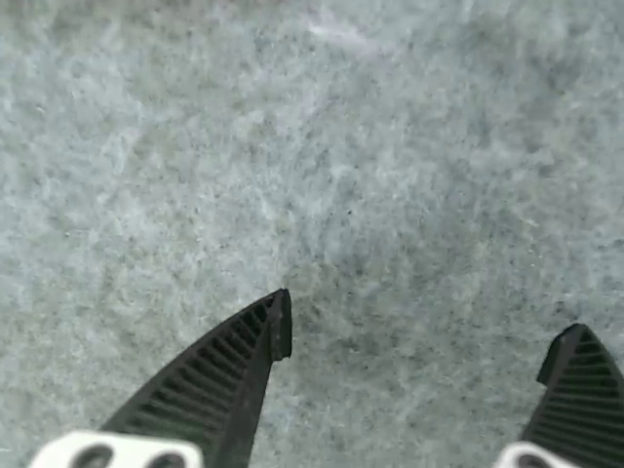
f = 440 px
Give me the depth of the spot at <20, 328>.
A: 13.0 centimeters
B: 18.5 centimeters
A
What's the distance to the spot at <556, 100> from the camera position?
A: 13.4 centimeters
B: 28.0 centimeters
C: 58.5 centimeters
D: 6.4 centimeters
A
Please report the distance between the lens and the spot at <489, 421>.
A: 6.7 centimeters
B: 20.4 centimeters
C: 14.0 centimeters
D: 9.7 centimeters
C
